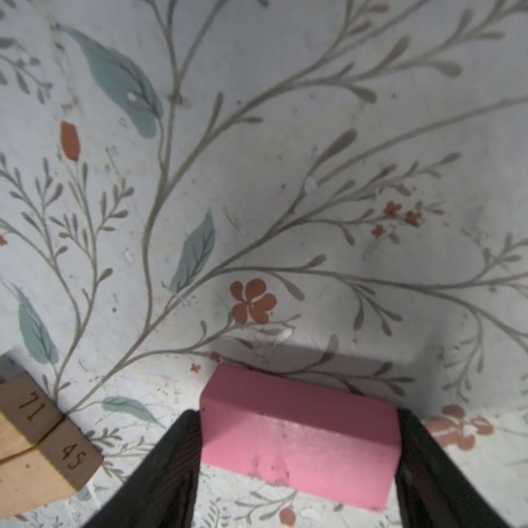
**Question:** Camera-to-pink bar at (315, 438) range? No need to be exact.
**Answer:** Around 3 inches

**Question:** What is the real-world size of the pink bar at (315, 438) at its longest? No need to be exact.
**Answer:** Around 2 inches

